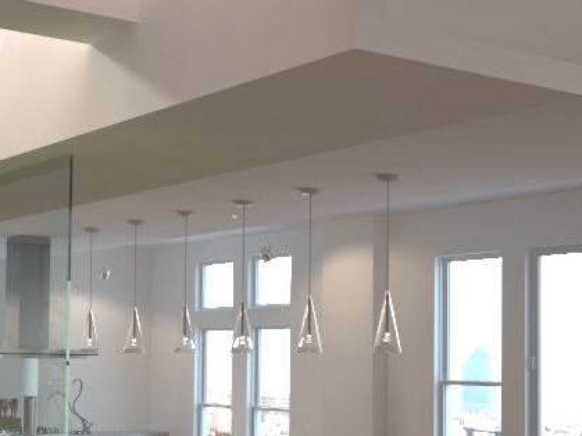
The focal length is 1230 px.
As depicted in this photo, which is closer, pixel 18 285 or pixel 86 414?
pixel 18 285

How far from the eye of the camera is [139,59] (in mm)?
4047

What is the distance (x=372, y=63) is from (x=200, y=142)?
1320 mm

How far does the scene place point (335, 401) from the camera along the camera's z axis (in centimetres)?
1049

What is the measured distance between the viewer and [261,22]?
348 centimetres

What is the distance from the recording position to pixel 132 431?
42.8 feet

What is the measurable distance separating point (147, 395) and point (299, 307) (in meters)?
2.85

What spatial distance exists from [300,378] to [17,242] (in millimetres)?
6295

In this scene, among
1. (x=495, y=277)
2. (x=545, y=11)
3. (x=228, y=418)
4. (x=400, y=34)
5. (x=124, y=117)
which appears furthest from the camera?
(x=228, y=418)

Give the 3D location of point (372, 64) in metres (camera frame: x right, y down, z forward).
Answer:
(0.22, -0.41, 3.30)

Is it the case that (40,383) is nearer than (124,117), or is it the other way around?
(124,117)

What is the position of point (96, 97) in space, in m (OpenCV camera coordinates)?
(-0.67, -0.41, 4.28)

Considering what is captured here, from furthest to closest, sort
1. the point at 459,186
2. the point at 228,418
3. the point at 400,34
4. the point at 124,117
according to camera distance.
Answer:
the point at 228,418
the point at 459,186
the point at 124,117
the point at 400,34

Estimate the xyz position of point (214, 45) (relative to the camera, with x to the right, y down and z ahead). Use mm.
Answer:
(-224, -507, 3677)

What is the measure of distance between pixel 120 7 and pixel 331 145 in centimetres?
94

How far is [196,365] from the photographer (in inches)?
498

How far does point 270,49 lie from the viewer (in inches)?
135

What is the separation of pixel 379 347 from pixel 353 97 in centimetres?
323

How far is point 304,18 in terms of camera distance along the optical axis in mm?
3315

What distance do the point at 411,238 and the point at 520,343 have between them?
58.4 inches

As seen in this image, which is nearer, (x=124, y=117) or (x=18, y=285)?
(x=124, y=117)

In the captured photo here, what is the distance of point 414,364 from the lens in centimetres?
990

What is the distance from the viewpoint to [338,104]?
12.5 feet
